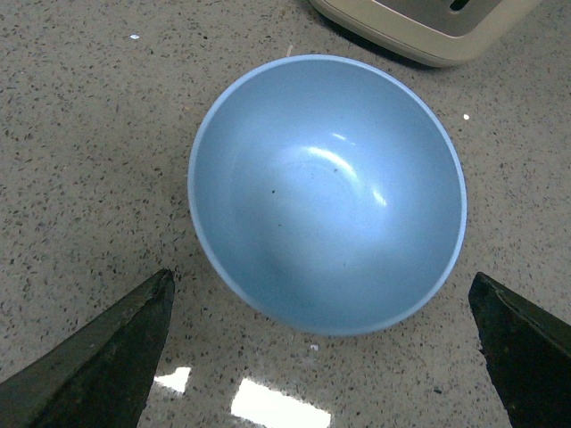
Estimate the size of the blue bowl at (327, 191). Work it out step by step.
Actual span ≈ 13.1 cm
Edge pixels: (327, 55), (327, 333)
Span in the image = 333 - 55 = 278 px
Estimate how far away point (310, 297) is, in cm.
18.3
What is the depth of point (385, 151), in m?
0.210
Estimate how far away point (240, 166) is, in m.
0.191
